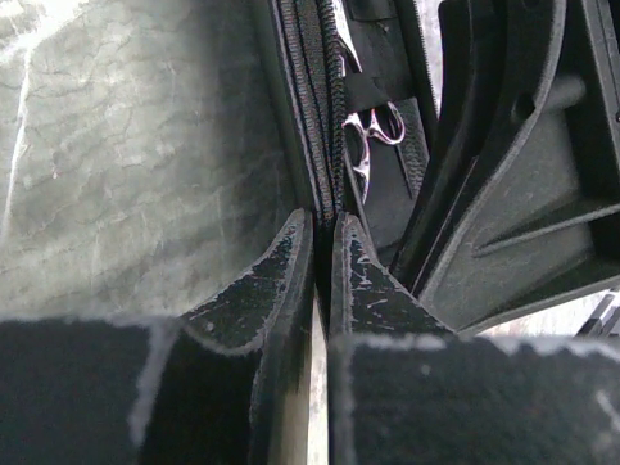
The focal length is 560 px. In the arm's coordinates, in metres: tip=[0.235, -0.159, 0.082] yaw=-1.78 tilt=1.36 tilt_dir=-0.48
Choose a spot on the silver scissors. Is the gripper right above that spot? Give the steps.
Silver scissors: at (367, 125)
Spot straight below the gripper: (172, 251)
Offset right in the image: about 0.089 m
Offset up in the image: about 0.074 m
Image right, in the arm's axes = (cos(yaw), sin(yaw)) = (cos(-1.78), sin(-1.78)) = (-0.208, -0.978)
Image up, in the arm's axes = (-sin(yaw), cos(yaw)) = (0.978, -0.208)
Move = offset right * image right + offset up * image up = 0.089 * (-0.208, -0.978) + 0.074 * (0.978, -0.208) = (0.054, -0.102) m
New position = tip + move = (0.235, -0.159) + (0.054, -0.102) = (0.289, -0.261) m
Length of the move = sqrt(0.054^2 + (-0.102)^2) = 0.115 m
Lined up (within 0.02 m)? 0.115 >= 0.02, so no
